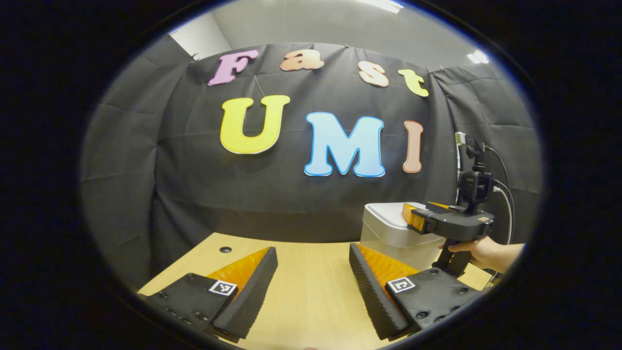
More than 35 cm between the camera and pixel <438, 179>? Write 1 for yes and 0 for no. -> 1
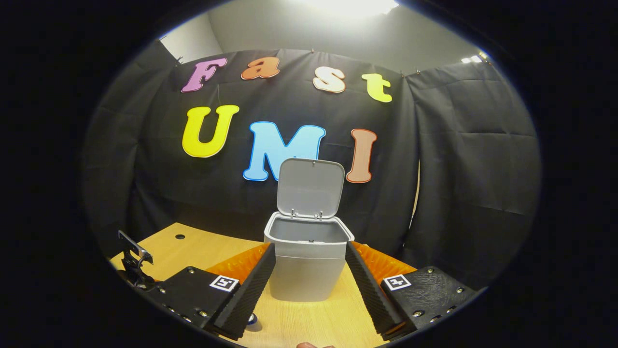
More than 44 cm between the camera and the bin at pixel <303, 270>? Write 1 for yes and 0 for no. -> 0
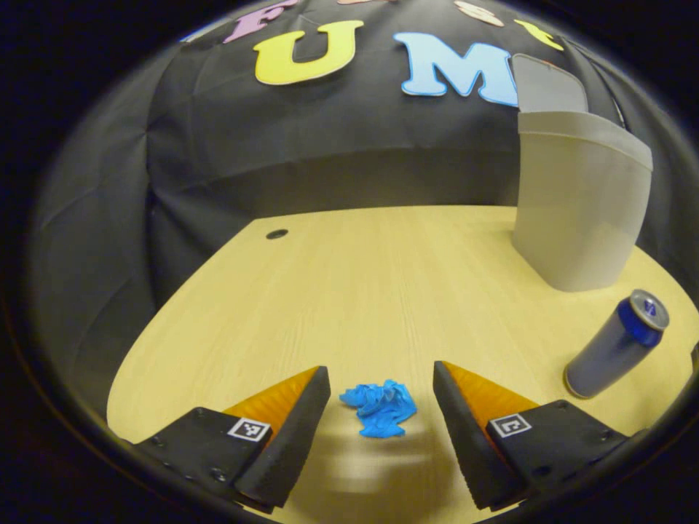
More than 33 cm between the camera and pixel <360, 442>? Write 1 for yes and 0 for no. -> 0
